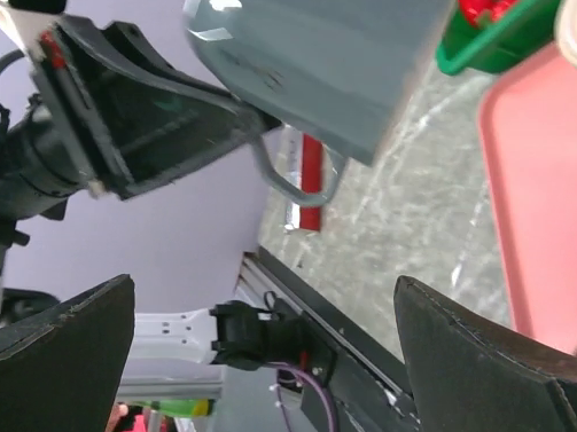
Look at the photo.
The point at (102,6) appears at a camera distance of 74 centimetres.
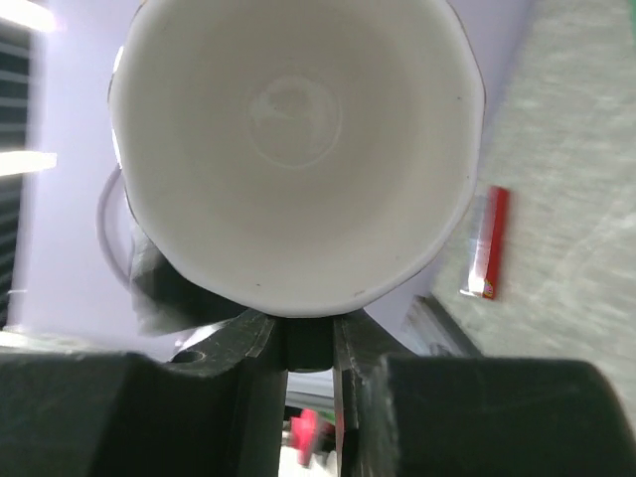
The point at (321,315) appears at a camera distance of 10 centimetres.
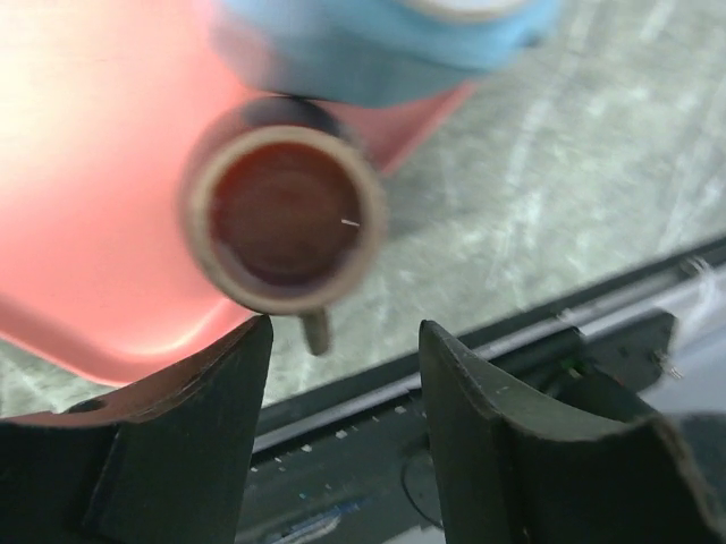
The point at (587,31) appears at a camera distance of 21 centimetres.
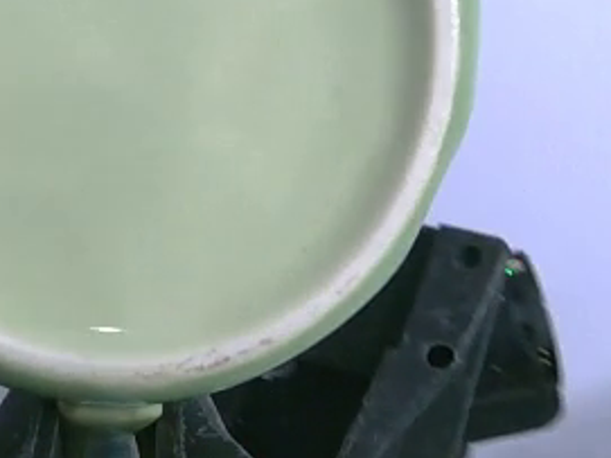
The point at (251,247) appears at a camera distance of 10 centimetres.
